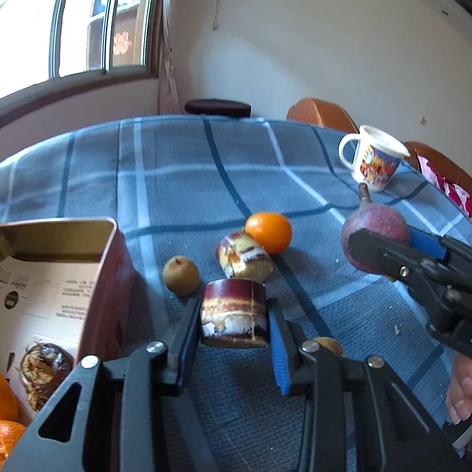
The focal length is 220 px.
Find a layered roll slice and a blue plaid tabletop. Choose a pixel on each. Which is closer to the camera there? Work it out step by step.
Layered roll slice: at (234, 313), depth ≈ 9.5 cm
Blue plaid tabletop: at (181, 170), depth ≈ 25.4 cm
Comparison: 9.5 < 25.4
Closer: layered roll slice
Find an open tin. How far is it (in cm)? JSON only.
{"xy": [51, 232], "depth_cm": 12.8}
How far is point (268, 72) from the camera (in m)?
1.675
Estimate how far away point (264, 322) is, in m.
0.098
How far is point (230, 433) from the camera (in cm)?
8.8
